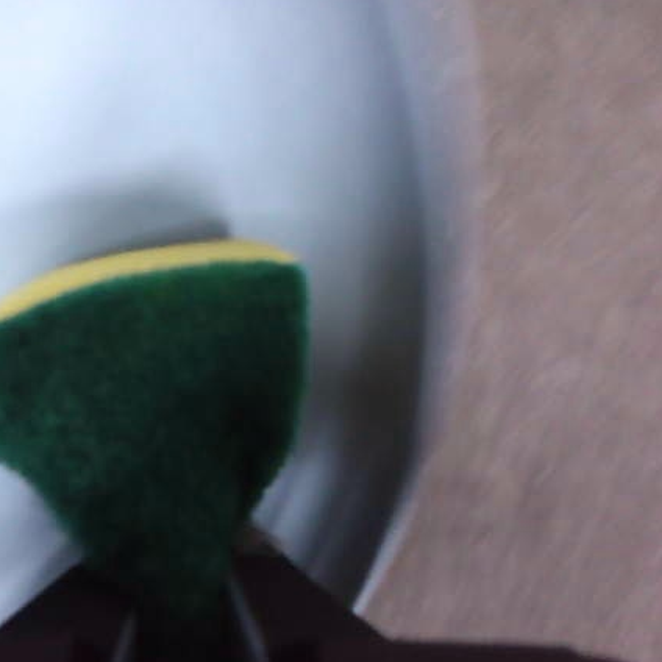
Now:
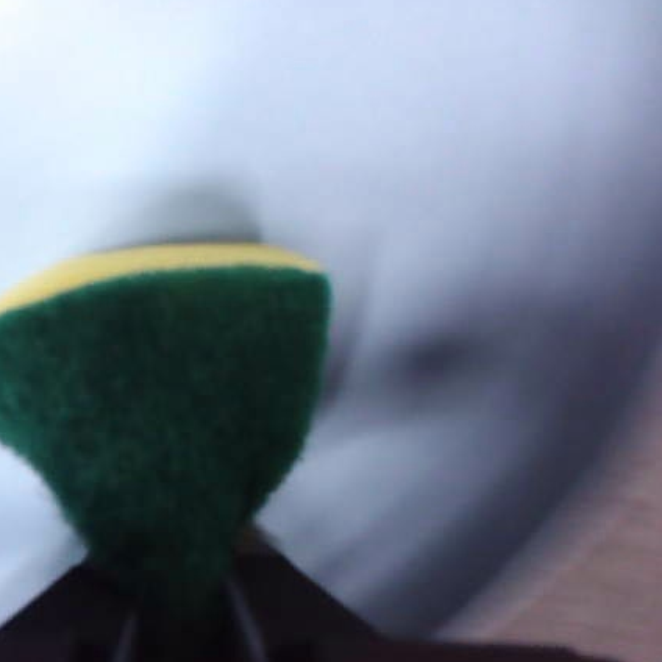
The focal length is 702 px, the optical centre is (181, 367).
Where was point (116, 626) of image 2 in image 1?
on the gripper
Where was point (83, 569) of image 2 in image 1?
on the gripper
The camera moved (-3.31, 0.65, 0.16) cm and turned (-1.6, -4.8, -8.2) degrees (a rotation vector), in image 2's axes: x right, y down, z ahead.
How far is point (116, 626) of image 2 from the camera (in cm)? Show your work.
Same point in image 1: it moves with the camera, so can't triangulate
Depth ≈ 8.2 cm
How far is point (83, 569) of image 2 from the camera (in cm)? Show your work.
Same point in image 1: it moves with the camera, so can't triangulate
Depth ≈ 9.6 cm
